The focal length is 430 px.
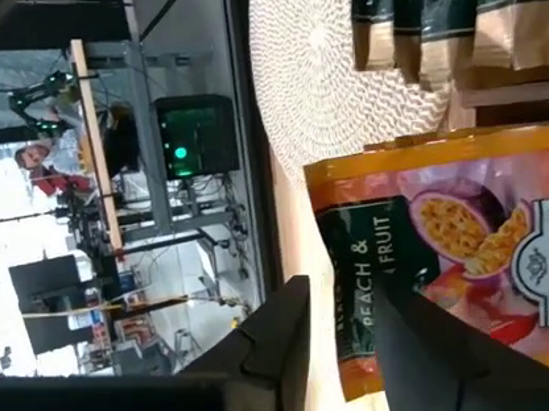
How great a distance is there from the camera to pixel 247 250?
9.360 ft

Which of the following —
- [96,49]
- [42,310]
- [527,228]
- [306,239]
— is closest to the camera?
[527,228]

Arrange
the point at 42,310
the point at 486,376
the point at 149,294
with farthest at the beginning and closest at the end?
the point at 149,294 > the point at 42,310 > the point at 486,376

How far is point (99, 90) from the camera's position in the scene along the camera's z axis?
245.4cm

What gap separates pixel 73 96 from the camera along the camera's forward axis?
2456 millimetres

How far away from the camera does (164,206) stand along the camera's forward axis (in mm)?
2524

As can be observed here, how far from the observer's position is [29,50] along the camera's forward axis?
328.6 centimetres

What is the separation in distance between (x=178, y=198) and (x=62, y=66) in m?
0.966

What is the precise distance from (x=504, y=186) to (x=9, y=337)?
12.864 ft

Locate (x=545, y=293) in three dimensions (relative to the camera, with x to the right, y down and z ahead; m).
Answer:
(0.067, 0.022, 0.100)

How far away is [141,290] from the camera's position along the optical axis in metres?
3.502

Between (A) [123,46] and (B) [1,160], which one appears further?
(B) [1,160]

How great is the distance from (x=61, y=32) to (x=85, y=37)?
0.170 meters

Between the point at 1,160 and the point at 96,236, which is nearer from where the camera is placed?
the point at 96,236

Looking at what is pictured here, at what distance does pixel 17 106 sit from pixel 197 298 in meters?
1.813

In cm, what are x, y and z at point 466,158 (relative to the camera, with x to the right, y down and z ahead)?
(4.4, -1.1, 9.5)

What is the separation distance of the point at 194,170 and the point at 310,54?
2263mm

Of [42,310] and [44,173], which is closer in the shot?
[42,310]

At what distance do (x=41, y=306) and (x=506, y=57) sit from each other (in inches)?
121.15

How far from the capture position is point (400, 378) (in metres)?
0.078

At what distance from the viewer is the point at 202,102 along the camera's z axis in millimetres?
2442

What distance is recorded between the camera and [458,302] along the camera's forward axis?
102 millimetres

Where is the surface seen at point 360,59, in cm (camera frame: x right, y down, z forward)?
(2.1, -3.5, 10.2)
